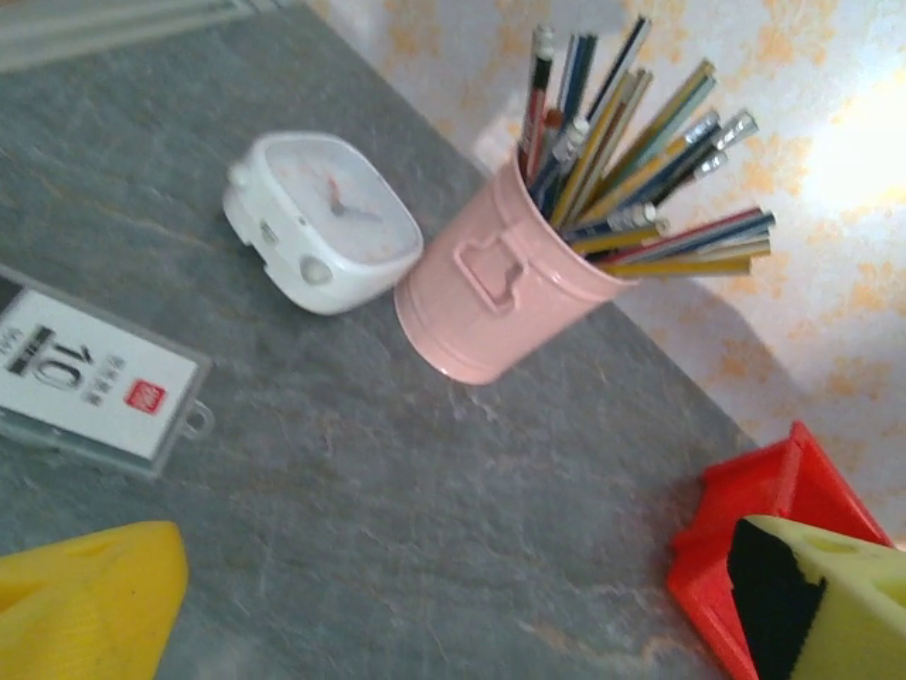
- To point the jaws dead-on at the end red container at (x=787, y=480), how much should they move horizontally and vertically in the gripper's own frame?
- 21.6 cm to the right and 16.4 cm down
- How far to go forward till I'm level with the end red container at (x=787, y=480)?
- 21.5 cm
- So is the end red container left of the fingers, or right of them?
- right
